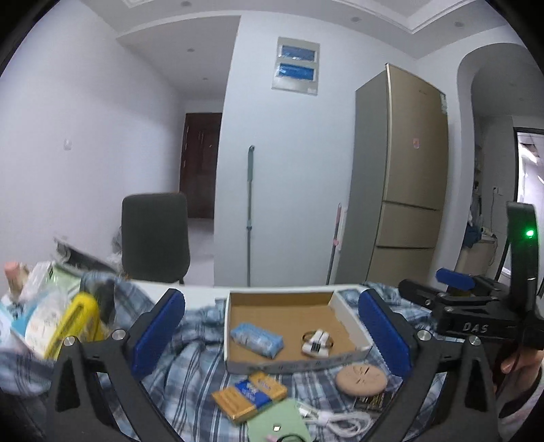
**Question:** From the camera, how far is the point at (306, 218)? (in m) Tell me briefly.
**Answer:** Depth: 1.491 meters.

**Question:** Taking 0.5 meters as the threshold, is the point at (360, 61) beyond it from the camera? Return a boolean.
**Answer:** true

**Question:** the depth at the point at (207, 153)? (in m) Tell me briefly.
**Answer:** Around 3.721 meters.

**Question:** How far is the point at (207, 153) located from the point at (326, 67)? (in m) Answer in a sentence.
**Answer:** The distance is about 3.032 meters.

**Question:** Depth of the point at (256, 325) from the viewer? (in m) Tell me briefly.
**Answer:** Around 0.376 meters.

